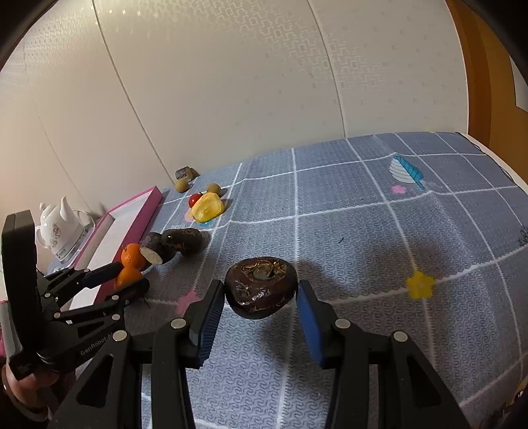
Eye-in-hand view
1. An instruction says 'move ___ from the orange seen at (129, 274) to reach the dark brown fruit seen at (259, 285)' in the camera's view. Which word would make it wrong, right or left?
left
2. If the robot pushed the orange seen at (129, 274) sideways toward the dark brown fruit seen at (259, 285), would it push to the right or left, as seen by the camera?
right
